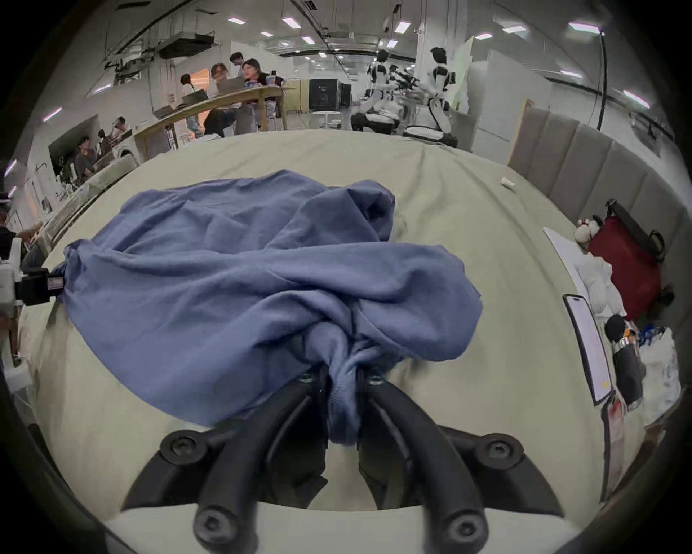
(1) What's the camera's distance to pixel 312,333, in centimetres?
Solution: 10.9
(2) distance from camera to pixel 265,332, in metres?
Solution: 0.104
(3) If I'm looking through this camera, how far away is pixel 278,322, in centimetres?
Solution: 10.7
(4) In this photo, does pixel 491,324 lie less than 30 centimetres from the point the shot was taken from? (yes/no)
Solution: Yes
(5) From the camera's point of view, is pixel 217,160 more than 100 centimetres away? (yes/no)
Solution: No
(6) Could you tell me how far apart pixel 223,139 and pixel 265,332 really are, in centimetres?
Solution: 100.5
